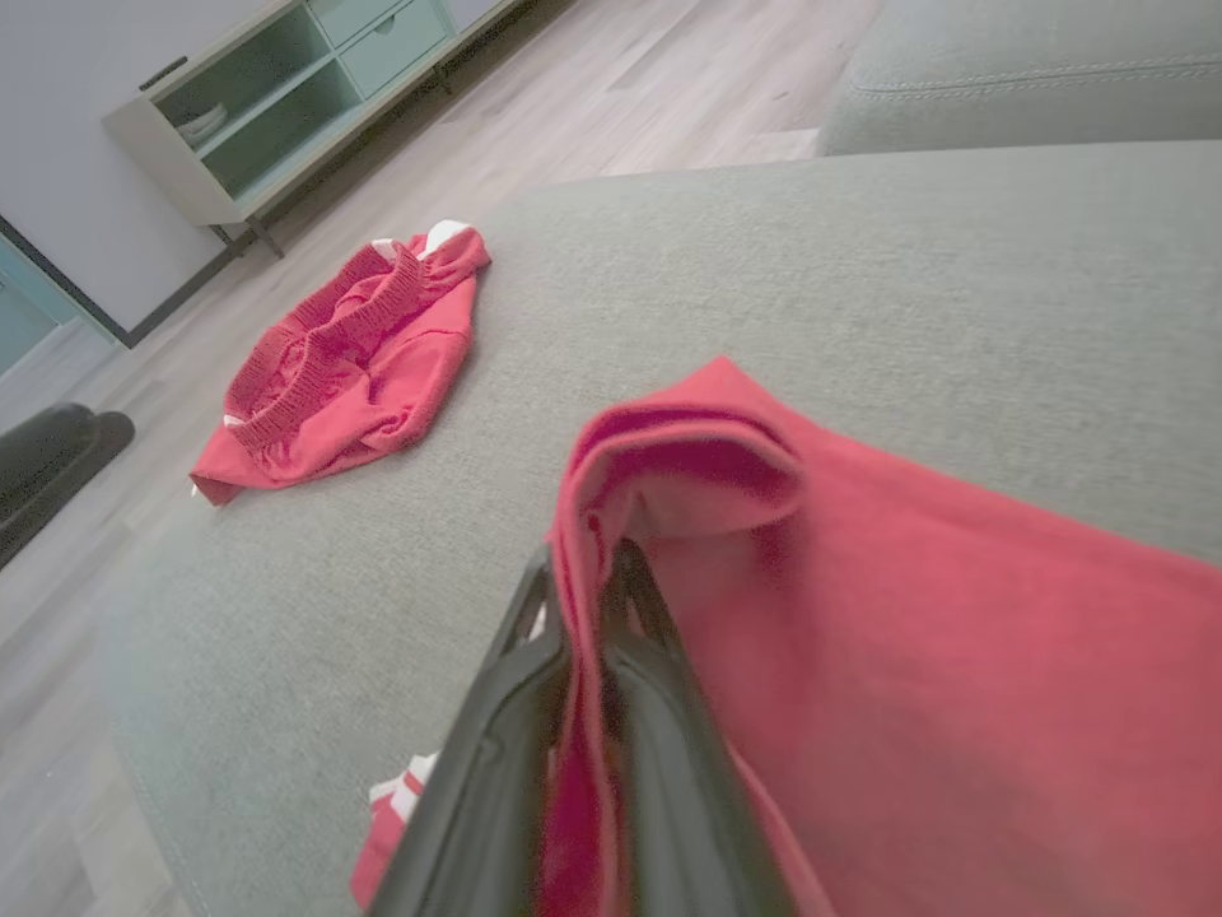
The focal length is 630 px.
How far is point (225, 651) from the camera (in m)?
0.303
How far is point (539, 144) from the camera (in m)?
1.613
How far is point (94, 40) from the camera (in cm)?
168.6
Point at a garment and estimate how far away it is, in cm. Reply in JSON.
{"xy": [401, 307], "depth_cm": 36.3}
